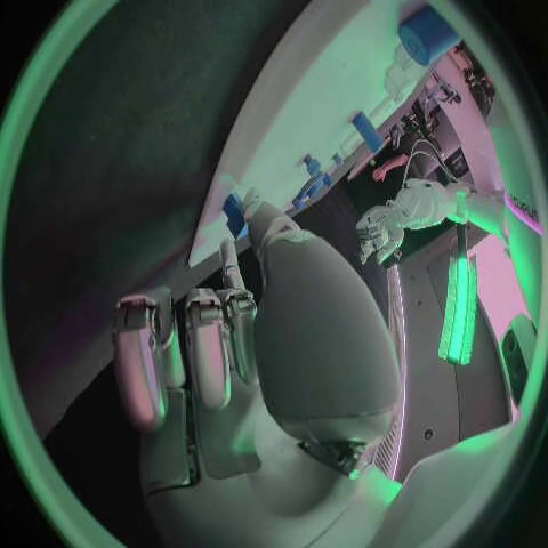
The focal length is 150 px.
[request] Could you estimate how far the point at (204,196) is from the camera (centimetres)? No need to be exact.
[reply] 10 centimetres
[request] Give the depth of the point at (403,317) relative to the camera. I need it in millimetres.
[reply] 1346 millimetres
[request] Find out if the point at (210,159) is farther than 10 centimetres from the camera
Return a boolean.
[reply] false
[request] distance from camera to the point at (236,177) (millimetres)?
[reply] 84 millimetres
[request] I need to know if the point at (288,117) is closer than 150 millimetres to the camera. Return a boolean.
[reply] true
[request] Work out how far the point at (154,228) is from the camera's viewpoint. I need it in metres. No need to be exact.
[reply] 0.08 metres
